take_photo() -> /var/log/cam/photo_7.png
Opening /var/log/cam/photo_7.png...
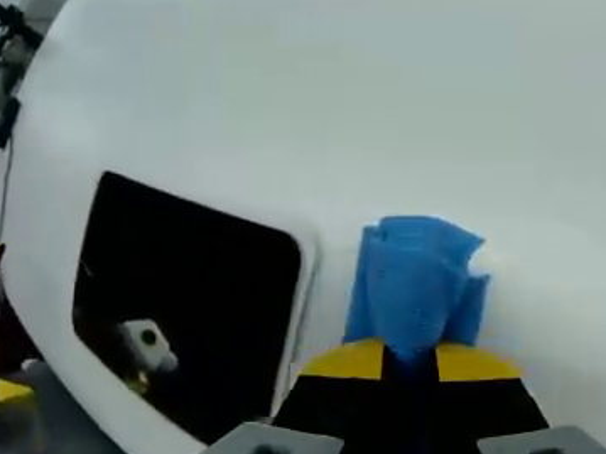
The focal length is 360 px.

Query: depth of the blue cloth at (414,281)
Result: 4.0 inches
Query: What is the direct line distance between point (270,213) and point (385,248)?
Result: 4.9 inches
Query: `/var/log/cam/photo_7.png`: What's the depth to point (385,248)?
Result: 4.2 inches
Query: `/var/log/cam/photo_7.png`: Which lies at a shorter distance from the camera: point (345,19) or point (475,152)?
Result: point (475,152)
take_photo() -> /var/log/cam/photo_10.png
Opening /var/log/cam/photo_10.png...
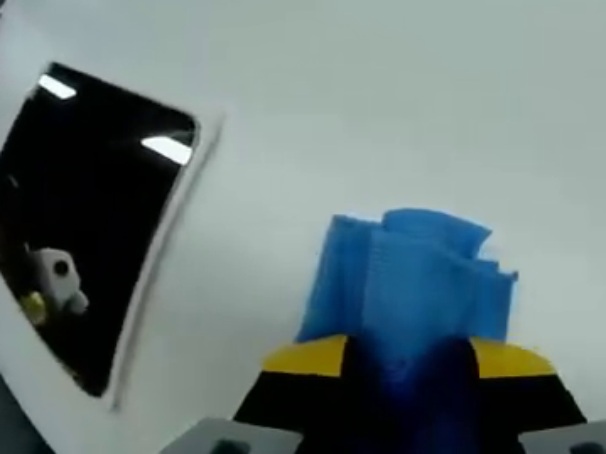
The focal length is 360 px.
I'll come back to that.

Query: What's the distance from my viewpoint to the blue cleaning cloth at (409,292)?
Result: 3.9 inches
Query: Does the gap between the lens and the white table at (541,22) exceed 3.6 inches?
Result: yes
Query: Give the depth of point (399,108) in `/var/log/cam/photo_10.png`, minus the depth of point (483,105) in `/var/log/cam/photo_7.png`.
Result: -1.1 inches
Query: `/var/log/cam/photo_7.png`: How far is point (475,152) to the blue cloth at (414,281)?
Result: 4.4 inches
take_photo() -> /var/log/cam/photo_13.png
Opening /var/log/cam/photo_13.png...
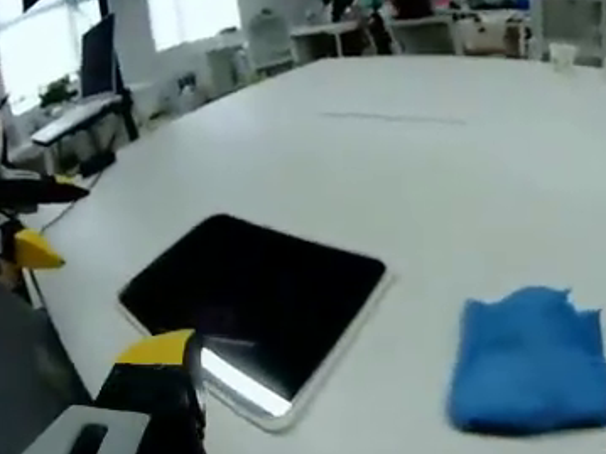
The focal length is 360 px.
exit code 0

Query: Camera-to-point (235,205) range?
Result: 17.2 inches
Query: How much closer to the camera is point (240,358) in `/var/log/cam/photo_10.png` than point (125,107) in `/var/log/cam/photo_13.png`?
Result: 34.3 inches
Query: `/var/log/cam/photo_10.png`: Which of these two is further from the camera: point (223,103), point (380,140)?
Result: point (223,103)
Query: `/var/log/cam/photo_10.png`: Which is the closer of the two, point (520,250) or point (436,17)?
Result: point (520,250)
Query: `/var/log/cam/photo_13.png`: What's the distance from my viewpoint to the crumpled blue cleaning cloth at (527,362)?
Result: 6.3 inches
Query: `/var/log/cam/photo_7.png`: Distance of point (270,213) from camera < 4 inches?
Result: no
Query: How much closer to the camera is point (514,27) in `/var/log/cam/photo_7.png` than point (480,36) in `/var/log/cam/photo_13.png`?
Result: 74.7 inches
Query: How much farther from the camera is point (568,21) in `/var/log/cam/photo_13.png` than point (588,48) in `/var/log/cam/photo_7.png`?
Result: 47.6 inches
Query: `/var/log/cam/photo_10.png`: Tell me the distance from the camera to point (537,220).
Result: 4.8 inches
